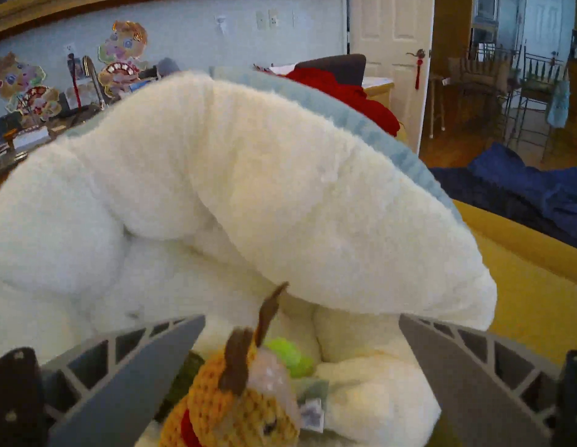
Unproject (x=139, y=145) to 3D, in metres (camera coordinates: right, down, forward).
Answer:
(-0.127, -0.067, 0.249)

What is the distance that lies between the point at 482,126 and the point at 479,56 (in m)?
0.82

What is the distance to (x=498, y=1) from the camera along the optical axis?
2.81 m

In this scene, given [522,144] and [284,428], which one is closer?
[284,428]

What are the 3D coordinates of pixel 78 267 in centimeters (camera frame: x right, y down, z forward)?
(-19.7, 4.0, 26.1)

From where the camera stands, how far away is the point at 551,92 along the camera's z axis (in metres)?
2.11

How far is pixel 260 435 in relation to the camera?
151 mm

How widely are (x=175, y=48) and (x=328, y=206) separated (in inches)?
72.64

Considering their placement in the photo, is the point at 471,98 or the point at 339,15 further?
the point at 471,98

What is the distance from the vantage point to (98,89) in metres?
1.35

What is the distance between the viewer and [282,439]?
0.528ft

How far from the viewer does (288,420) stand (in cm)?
16.3

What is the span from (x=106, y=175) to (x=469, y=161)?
10.000 feet

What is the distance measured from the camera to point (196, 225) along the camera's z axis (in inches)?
14.54

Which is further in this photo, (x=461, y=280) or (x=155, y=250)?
(x=155, y=250)

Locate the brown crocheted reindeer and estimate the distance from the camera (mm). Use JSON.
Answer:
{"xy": [223, 433], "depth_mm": 147}

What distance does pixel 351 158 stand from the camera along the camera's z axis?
238 millimetres

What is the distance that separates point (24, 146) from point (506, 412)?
144.7 cm
